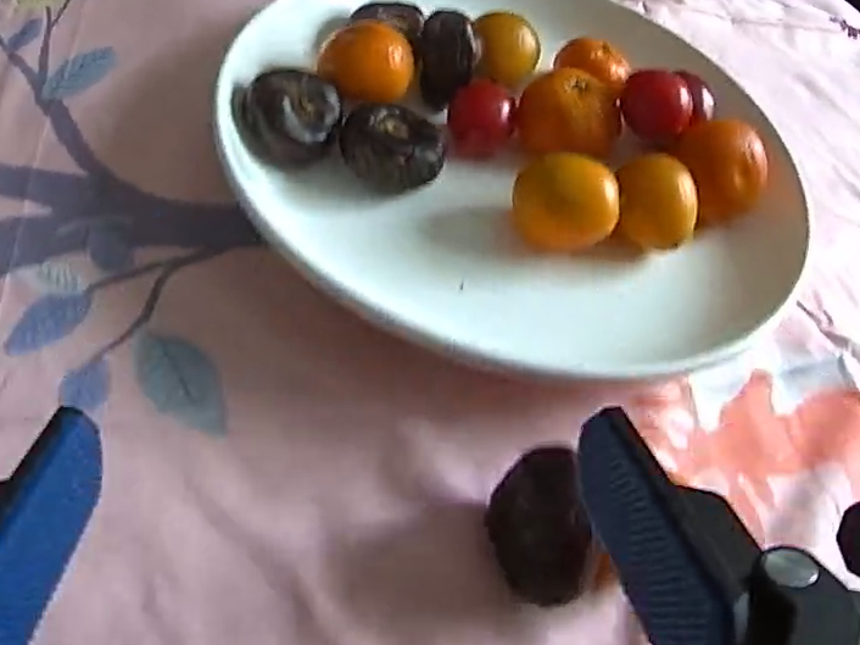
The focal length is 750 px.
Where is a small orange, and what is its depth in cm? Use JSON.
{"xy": [563, 198], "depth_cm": 26.2}
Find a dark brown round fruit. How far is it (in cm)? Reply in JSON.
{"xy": [394, 149], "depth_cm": 28.2}
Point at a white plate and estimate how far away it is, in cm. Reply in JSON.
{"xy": [434, 263], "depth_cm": 27.2}
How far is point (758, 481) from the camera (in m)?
0.22
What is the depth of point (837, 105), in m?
0.39
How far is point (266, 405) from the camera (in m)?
0.23
